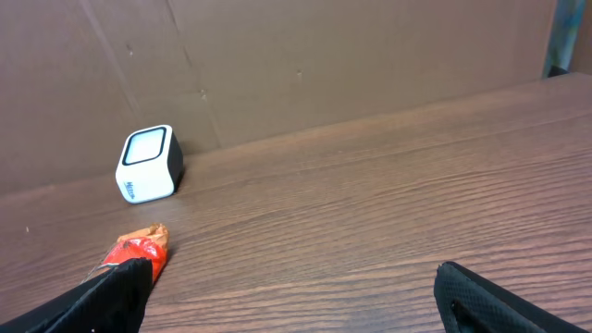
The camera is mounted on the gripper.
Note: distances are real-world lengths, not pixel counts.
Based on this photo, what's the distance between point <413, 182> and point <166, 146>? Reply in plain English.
Around 0.403 meters, point to point.
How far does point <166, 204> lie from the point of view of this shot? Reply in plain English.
Somewhere near 0.488 meters.
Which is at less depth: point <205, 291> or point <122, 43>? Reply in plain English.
That would be point <205, 291>.
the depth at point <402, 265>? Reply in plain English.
0.292 meters.
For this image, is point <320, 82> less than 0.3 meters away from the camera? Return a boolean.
False
